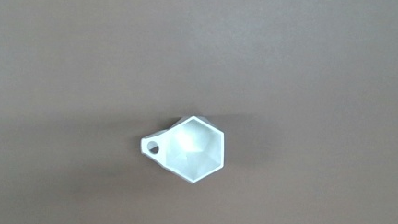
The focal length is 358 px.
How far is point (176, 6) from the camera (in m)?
0.52
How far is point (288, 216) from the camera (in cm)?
56.7
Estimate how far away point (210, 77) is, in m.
0.54
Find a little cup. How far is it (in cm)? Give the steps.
Position in the image: (191, 149)
Endpoints: (158, 164), (223, 135)
Apparent size = sqrt((223 - 158)^2 + (164 - 135)^2) = 71 px
True size: about 9.5 cm
Depth = focal length * true size / apparent size = 358 * 9.5 / 71 = 47.9 cm
